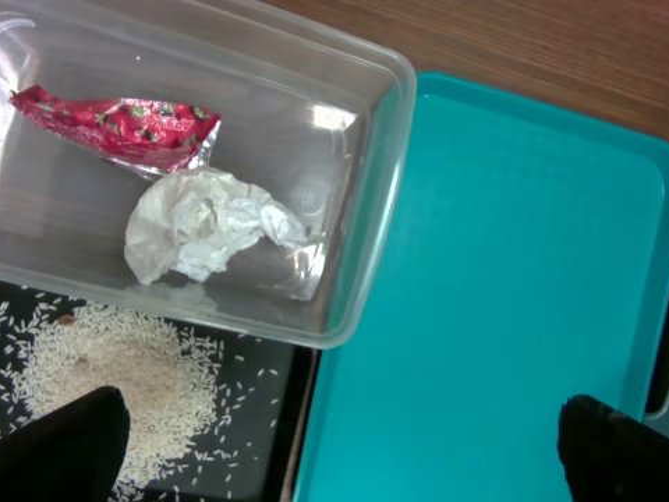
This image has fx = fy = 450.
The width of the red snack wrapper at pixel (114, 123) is 4.2 cm.
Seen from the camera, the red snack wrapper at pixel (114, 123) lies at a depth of 31.3 cm.
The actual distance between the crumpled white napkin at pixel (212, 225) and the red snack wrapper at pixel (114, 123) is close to 9.6 cm.
